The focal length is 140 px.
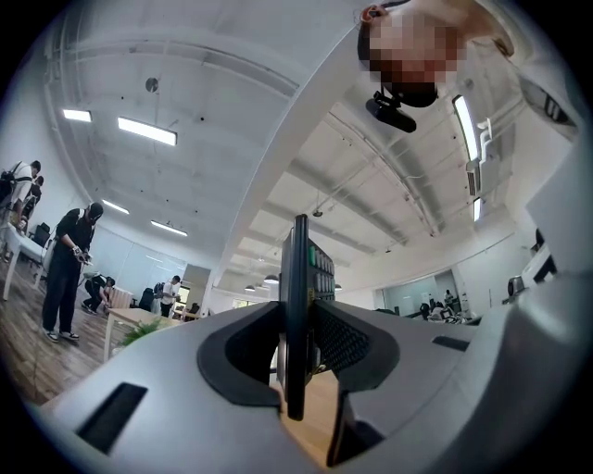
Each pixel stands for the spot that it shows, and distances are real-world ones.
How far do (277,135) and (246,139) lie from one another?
1.898m

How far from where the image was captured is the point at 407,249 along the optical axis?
4768mm

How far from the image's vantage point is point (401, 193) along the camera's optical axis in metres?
2.651

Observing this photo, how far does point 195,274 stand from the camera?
4.645 metres

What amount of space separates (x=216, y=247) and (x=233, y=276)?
194.8cm

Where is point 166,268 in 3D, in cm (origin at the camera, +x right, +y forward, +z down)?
(-463.0, 392.8, 120.3)

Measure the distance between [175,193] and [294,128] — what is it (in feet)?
14.353

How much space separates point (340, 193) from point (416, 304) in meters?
5.330

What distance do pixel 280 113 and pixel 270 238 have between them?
13.115 feet

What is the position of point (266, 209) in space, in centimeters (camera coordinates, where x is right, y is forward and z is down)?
(-78.3, 375.9, -71.5)

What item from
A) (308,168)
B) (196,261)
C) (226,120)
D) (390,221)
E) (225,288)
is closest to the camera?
(226,120)

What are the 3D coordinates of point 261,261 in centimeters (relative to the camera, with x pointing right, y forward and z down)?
(-147.7, 608.1, 115.5)

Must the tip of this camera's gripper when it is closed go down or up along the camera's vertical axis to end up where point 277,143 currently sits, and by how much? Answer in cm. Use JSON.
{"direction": "up", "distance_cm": 72.3}

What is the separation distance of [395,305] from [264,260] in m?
5.987

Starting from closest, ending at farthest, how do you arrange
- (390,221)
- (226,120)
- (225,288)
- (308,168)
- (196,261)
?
(226,120), (308,168), (390,221), (196,261), (225,288)

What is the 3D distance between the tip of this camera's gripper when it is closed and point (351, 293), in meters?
7.251

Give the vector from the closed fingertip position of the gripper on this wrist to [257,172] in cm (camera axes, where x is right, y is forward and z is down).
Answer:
(-33.4, 101.7, -59.8)

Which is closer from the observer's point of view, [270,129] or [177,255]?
[270,129]

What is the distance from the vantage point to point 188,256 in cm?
447.4

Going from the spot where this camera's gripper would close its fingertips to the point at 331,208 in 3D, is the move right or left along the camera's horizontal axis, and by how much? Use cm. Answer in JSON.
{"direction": "right", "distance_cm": 81.5}

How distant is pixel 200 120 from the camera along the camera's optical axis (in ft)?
5.939

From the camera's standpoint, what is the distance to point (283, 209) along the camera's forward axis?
3957 mm

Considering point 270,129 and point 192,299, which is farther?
point 192,299

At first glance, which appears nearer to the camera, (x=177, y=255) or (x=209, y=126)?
(x=209, y=126)

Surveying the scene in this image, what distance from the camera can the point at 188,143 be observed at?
2.152 m

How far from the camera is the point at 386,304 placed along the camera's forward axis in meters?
5.141

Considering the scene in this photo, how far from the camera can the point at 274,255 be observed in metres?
5.909
